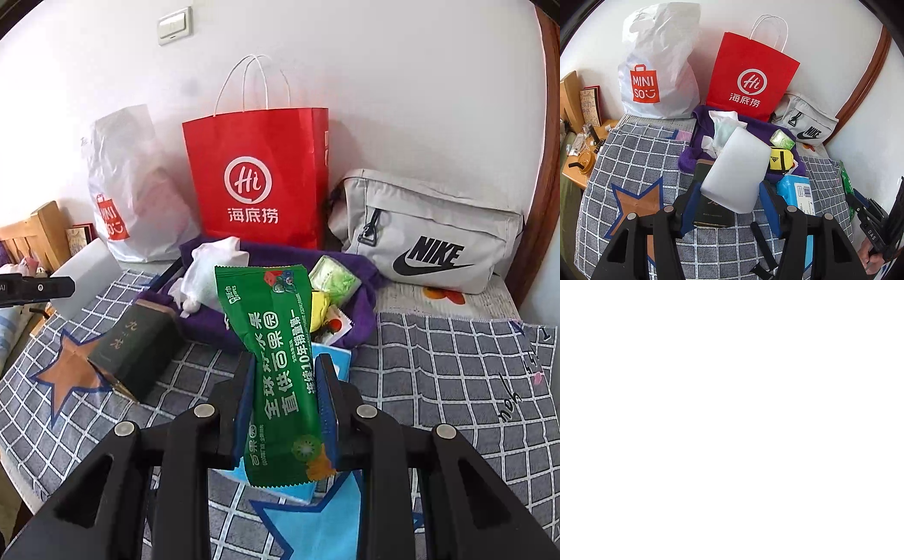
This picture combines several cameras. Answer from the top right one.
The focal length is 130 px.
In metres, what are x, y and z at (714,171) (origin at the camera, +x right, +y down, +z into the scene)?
(-0.013, 0.018, 0.107)

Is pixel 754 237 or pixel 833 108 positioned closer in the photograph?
pixel 754 237

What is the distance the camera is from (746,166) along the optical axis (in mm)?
115

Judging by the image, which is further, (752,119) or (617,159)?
(752,119)

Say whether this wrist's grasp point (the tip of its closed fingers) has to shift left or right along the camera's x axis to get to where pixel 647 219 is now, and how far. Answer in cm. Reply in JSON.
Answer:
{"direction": "left", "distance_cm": 5.2}

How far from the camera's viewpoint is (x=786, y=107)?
0.431 m

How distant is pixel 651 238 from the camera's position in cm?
17.4

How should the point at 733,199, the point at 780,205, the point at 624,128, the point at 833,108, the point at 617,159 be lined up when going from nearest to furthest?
the point at 780,205
the point at 733,199
the point at 617,159
the point at 624,128
the point at 833,108

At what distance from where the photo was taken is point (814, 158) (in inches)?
18.95

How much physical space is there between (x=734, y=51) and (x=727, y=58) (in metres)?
0.026

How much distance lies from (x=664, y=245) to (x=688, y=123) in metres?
0.370

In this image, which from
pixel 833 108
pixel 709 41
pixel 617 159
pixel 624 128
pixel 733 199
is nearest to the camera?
pixel 733 199

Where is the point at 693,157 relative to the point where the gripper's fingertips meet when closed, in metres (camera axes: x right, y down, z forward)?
(-0.078, -0.019, 0.145)

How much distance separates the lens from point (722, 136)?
33.0cm

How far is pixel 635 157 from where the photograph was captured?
0.858ft

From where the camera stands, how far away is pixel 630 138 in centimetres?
27.5

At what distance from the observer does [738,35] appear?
232 millimetres

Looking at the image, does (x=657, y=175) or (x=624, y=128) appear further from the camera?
(x=624, y=128)

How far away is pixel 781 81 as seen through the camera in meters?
0.330

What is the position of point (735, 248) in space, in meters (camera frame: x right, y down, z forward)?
(0.011, 0.201, 0.216)

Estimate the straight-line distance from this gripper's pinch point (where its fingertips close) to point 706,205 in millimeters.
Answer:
97

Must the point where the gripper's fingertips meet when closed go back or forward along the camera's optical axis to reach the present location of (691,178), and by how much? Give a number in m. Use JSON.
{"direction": "forward", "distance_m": 0.151}

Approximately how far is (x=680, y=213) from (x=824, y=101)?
732 mm

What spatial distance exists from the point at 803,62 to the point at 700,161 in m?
0.513

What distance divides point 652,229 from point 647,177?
232 millimetres

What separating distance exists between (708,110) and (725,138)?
12.2cm

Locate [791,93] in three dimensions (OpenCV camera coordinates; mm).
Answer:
(217, -197, 397)
